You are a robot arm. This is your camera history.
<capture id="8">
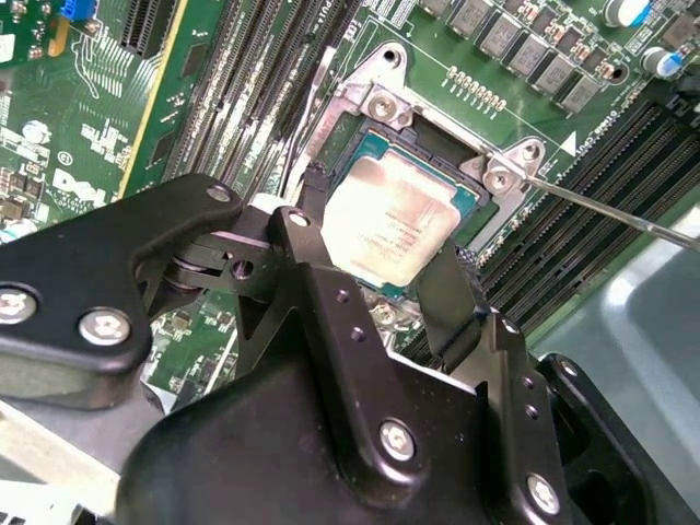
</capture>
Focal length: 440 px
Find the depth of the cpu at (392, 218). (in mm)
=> about 152mm
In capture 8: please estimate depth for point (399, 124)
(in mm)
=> about 139mm
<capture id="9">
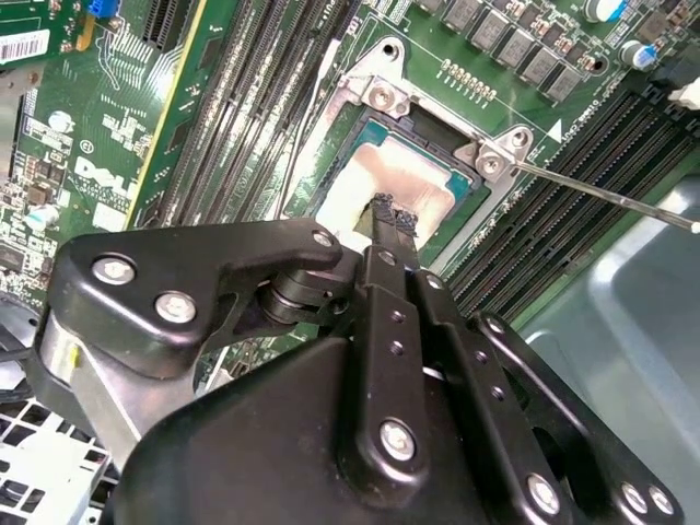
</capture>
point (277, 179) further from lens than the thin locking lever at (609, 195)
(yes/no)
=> yes
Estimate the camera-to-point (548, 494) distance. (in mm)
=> about 65mm
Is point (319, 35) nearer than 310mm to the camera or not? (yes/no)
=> yes
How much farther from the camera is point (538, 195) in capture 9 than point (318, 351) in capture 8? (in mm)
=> 90mm
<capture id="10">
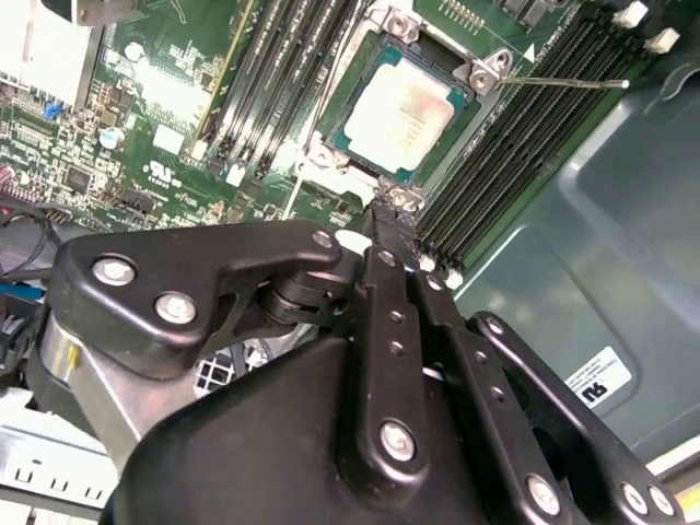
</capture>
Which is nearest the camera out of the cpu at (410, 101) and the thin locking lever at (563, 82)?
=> the thin locking lever
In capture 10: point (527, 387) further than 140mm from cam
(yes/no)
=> no
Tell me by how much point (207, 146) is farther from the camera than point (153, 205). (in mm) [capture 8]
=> about 58mm
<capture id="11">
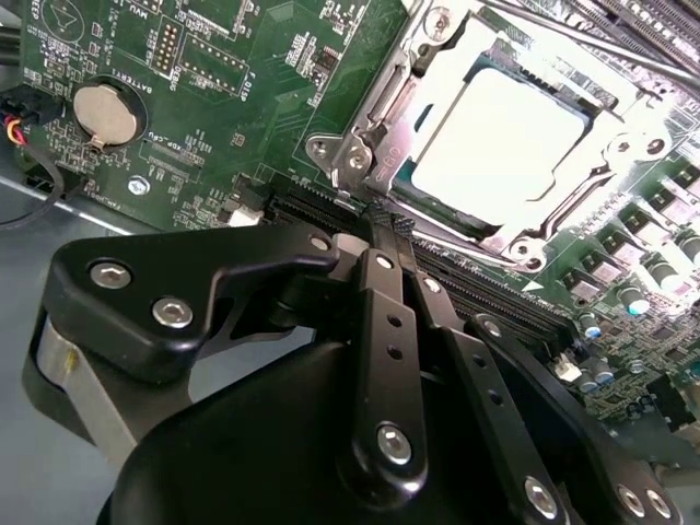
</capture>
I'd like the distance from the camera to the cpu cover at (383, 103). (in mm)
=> about 131mm
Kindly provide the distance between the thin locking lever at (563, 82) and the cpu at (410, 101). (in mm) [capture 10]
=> about 67mm
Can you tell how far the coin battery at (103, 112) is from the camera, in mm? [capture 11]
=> about 138mm
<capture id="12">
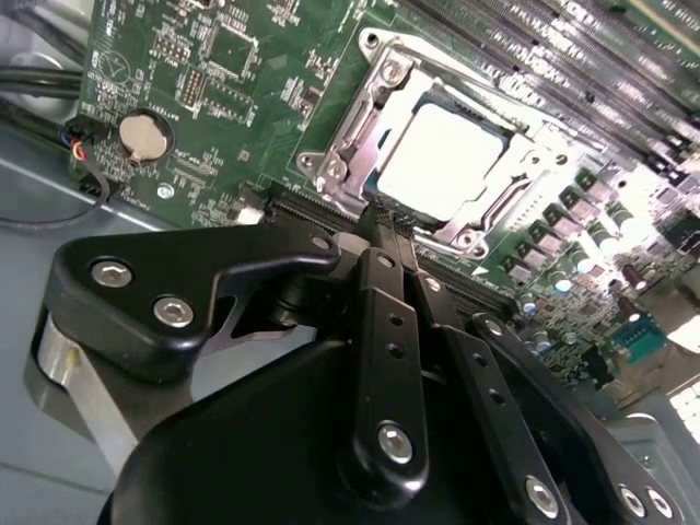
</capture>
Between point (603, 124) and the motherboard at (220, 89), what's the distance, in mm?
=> about 155mm
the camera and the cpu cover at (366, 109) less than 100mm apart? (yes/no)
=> no
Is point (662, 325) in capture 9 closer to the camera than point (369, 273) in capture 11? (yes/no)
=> no
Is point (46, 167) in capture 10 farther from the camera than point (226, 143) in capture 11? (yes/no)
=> yes
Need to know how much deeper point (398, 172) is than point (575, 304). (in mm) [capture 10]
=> about 38mm
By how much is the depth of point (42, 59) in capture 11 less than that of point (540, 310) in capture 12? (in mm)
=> 98mm
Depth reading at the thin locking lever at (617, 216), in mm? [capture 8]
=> about 108mm
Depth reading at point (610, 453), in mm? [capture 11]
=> about 86mm
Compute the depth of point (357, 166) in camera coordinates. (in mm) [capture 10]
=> about 225mm
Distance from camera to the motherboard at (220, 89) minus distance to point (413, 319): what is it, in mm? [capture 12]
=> about 79mm
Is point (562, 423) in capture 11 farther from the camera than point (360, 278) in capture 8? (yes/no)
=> no
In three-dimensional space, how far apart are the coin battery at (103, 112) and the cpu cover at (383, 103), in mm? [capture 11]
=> about 89mm
